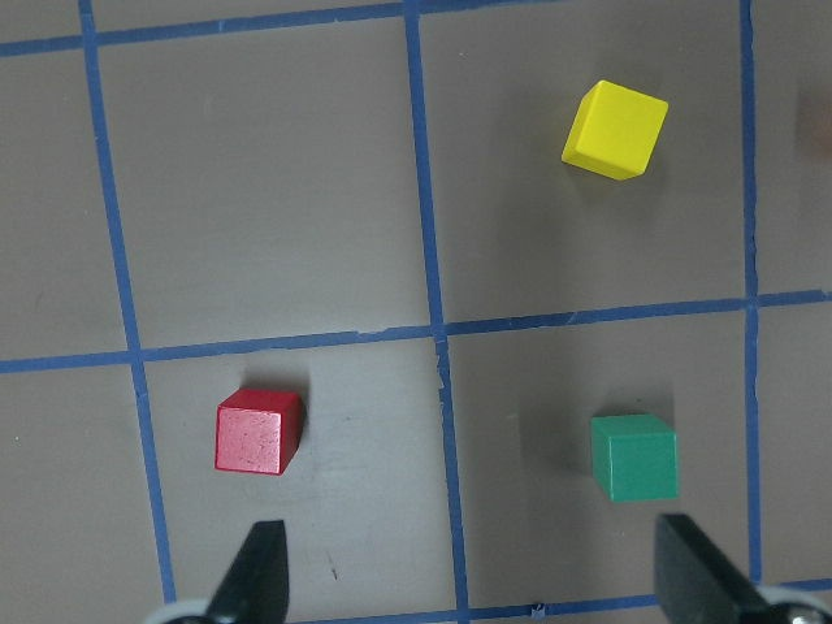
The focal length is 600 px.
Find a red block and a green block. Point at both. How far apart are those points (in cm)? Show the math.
Red block: at (258, 421), depth ≈ 42.5 cm
Green block: at (633, 447), depth ≈ 42.7 cm
Offset in the image plane ≈ 26.6 cm
Depth offset = 42.7 - 42.5 = 0.2 cm
Total distance = √(offset in the image plane² + depth offset²) = √(26.6² + 0.2²) = 26.6 cm
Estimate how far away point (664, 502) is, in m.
0.483
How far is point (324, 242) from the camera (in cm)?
46.0
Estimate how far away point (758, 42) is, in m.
0.440
